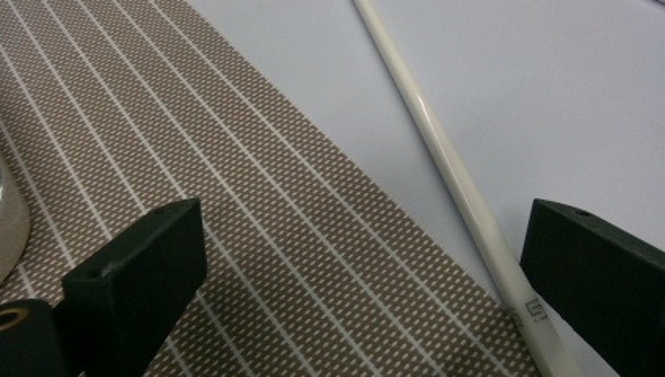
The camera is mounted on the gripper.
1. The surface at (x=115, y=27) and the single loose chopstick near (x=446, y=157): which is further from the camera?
the surface at (x=115, y=27)
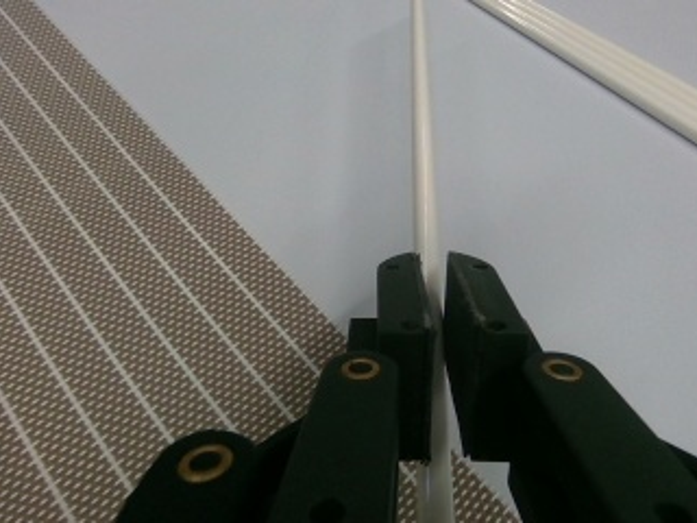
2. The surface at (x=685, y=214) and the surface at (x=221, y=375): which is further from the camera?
the surface at (x=685, y=214)
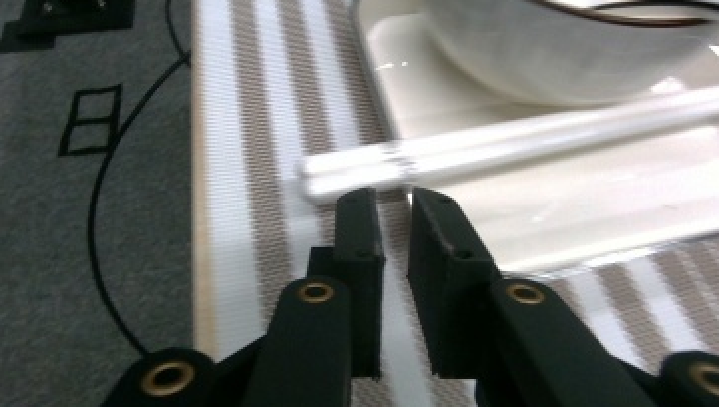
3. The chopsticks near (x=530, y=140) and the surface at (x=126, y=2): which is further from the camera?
the surface at (x=126, y=2)
